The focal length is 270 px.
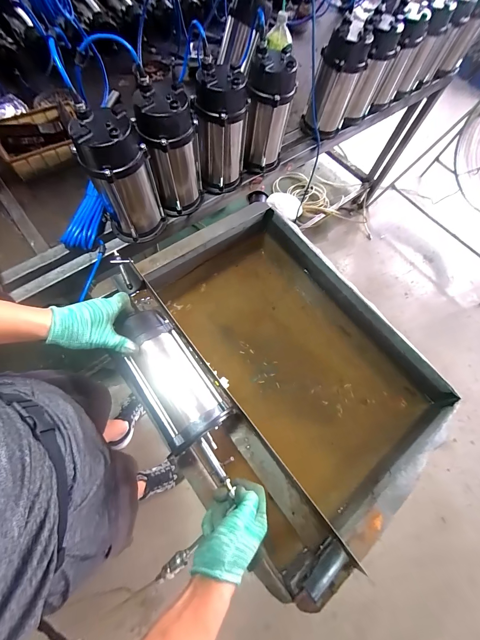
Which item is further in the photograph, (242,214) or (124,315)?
(242,214)

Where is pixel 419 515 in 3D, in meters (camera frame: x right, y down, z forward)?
(0.778, 0.847, 1.160)

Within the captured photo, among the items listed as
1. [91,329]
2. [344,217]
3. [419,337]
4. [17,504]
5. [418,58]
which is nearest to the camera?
[17,504]

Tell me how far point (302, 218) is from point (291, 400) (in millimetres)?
1311

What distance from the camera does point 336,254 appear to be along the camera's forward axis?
1.617m

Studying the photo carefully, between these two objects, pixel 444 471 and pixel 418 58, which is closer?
pixel 418 58

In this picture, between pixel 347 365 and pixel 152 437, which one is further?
pixel 152 437

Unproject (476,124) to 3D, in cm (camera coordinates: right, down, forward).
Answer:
(121.1, -99.9, 137.1)

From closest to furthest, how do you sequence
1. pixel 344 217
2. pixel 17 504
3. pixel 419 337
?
1. pixel 17 504
2. pixel 419 337
3. pixel 344 217

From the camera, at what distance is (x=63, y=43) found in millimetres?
511

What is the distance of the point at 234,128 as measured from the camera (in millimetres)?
629

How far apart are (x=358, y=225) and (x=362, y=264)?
0.917 ft

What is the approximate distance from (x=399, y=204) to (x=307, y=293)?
1.502 meters

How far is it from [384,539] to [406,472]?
0.874 metres

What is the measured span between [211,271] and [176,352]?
42.5cm

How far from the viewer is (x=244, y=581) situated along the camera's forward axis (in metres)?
1.056

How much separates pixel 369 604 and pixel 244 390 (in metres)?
1.042

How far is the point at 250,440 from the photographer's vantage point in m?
0.537

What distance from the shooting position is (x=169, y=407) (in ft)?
1.441

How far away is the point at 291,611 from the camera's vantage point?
1029mm

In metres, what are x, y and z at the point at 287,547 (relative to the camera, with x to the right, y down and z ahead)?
(0.104, 0.493, 0.582)

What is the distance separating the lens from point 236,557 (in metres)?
0.341

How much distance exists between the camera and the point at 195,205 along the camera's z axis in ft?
2.403
